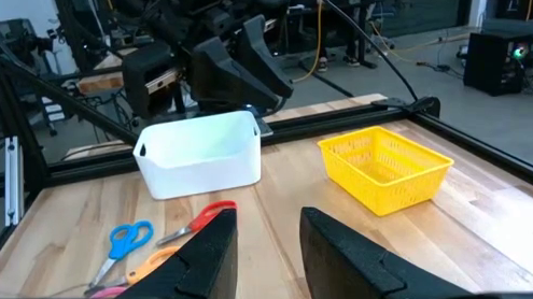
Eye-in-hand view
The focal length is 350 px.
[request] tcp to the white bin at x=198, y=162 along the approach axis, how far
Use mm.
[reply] 397 millimetres in the pointing direction.
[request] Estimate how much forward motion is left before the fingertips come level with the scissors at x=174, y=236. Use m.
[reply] 0.304 metres forward.
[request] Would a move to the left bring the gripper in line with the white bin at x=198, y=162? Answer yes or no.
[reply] Yes.
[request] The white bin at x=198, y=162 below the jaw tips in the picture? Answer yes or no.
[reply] No.
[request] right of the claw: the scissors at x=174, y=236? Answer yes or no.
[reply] No.
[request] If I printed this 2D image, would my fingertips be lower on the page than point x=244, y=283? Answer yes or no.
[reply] No.
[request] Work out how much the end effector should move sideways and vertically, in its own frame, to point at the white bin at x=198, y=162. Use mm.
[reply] Move 76 millimetres left and 123 millimetres down.
